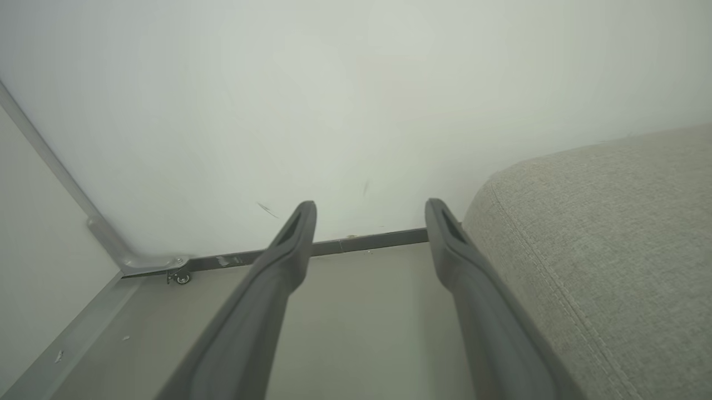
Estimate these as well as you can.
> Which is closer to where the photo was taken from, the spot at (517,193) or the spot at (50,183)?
The spot at (517,193)
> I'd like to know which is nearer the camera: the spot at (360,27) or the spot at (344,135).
The spot at (360,27)
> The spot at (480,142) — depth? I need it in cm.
59.4 centimeters
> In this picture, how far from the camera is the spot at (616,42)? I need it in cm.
46.6 centimeters
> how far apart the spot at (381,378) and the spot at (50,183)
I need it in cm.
91.9 centimeters
